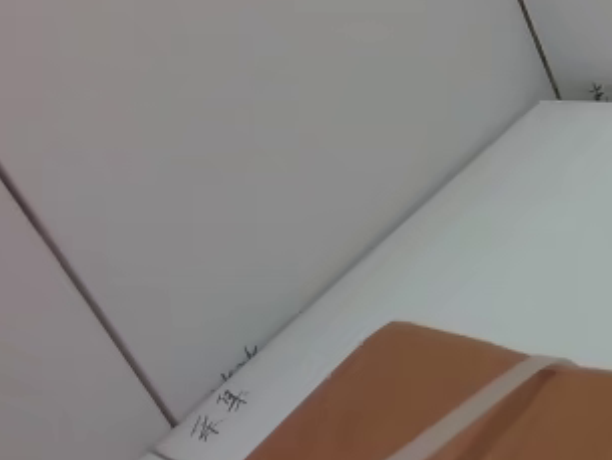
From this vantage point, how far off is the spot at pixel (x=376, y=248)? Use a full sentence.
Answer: The spot at pixel (x=376, y=248) is at a depth of 90 cm.
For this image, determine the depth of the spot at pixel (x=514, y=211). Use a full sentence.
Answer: From the viewpoint of this photo, the spot at pixel (x=514, y=211) is 84 cm away.
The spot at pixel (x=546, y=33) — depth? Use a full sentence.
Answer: The picture puts the spot at pixel (x=546, y=33) at a depth of 94 cm.
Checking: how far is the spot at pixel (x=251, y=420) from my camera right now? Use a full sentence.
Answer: In this image, the depth of the spot at pixel (x=251, y=420) is roughly 77 cm.
